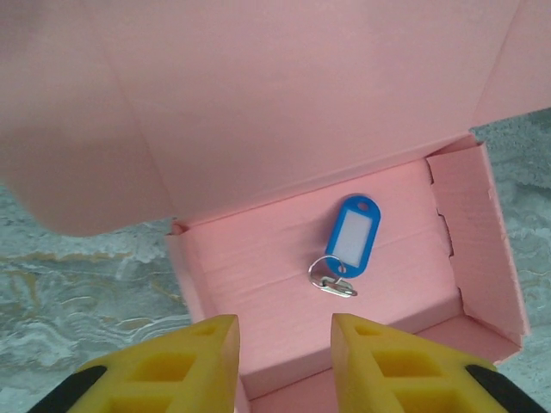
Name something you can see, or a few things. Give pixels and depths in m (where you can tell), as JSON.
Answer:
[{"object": "tray", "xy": [284, 319], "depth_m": 0.186}, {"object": "lid", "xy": [284, 103]}, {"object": "tag", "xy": [353, 237], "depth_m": 0.179}]

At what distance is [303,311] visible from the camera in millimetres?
188

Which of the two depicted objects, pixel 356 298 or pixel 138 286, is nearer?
pixel 138 286

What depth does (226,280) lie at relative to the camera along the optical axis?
18.0 cm

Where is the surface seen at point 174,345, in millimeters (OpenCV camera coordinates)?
(-23, 30, 72)

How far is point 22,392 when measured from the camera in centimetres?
16.2

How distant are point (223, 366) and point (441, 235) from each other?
172mm

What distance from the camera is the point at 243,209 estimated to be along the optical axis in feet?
0.569

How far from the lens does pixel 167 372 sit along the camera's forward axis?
7.2 centimetres

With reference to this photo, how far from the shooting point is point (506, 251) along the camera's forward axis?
0.162m

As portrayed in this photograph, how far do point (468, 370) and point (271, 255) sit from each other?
129 mm

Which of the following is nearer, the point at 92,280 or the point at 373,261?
the point at 92,280

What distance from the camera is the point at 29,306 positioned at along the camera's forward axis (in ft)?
0.531

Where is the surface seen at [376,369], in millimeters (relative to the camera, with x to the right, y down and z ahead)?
(18, 30, 62)

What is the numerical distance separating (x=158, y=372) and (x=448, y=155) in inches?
6.68

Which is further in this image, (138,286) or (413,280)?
(413,280)

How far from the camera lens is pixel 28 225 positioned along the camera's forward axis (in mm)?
161

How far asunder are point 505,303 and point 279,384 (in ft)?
0.417
